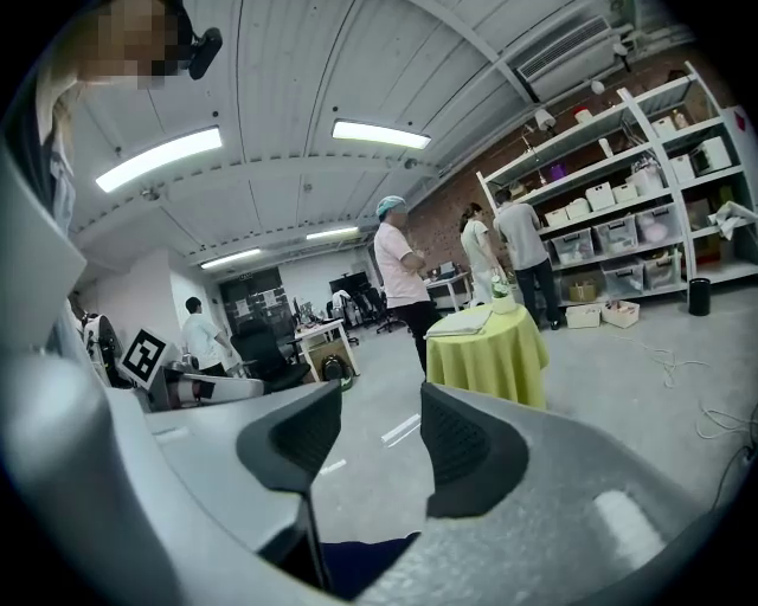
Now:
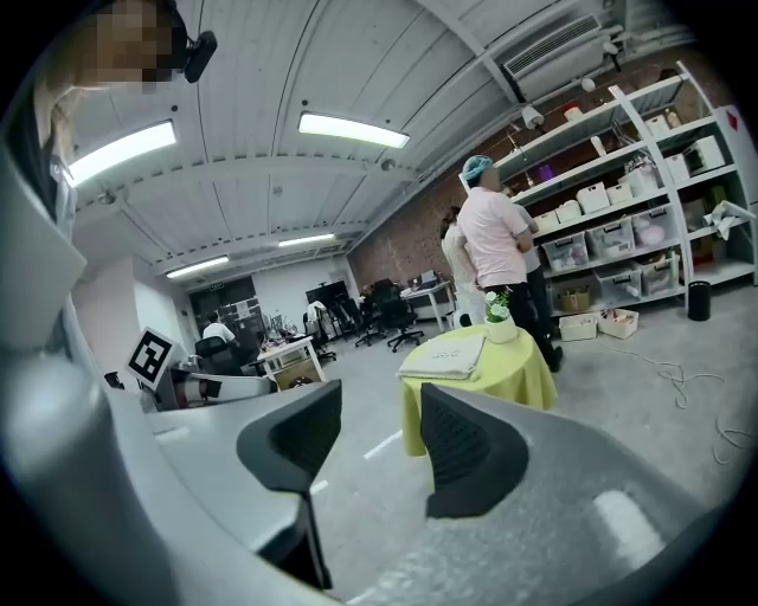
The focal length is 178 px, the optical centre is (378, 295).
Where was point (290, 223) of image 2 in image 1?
[317, 217]
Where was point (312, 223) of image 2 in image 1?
[337, 216]
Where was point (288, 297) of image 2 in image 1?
[312, 287]
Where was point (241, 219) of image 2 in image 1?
[272, 214]
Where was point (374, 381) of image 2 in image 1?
[396, 361]
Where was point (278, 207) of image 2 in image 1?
[307, 203]
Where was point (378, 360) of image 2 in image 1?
[398, 345]
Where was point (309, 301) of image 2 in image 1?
[333, 290]
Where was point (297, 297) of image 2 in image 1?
[322, 287]
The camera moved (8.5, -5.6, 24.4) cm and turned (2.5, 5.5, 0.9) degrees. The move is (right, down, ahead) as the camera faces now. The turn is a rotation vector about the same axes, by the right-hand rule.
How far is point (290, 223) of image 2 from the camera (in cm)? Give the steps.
Match in image 1: (317, 217)
Lens distortion: too large to triangulate
Estimated depth ≈ 328.1 cm
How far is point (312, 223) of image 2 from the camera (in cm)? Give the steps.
Match in image 1: (337, 216)
Lens distortion: small
Corrected for the turn = (337, 216) rotated by (-2.5, -5.5, -0.9) degrees = (318, 224)
Shift in x = 318 - 312 = 6 px, too small to triangulate
Estimated depth ≈ 364.1 cm
